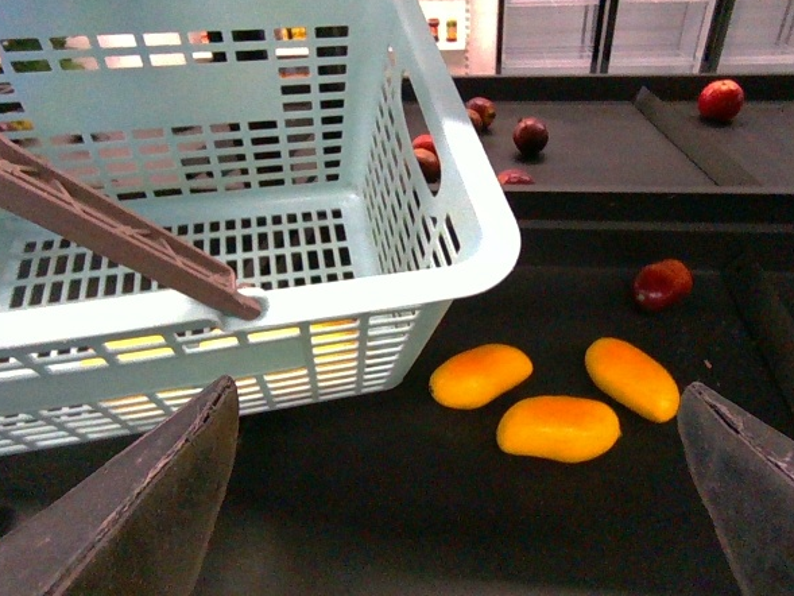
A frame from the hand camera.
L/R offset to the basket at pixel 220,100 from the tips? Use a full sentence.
The off-center distance of the basket at pixel 220,100 from the gripper centerline is 16.0cm to the left.
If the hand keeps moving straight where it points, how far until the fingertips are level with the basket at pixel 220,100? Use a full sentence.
The along-axis distance from the fingertips to the basket at pixel 220,100 works out to 35.3cm.
